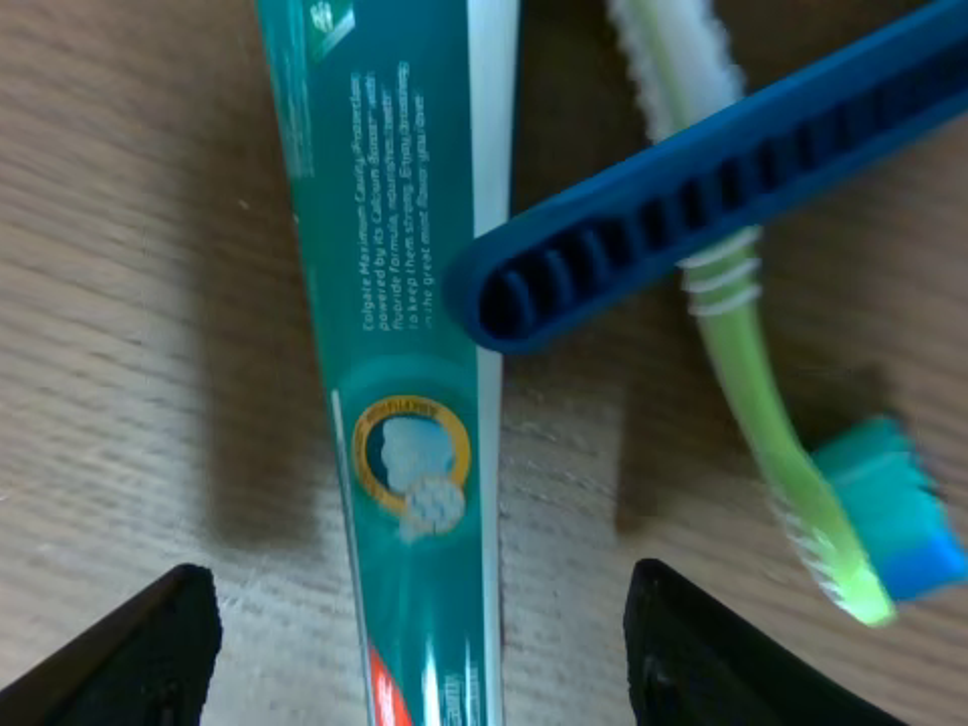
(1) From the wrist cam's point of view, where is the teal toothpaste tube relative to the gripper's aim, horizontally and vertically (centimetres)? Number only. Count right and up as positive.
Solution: [0.0, 7.0]
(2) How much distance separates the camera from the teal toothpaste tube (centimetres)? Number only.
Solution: 7.1
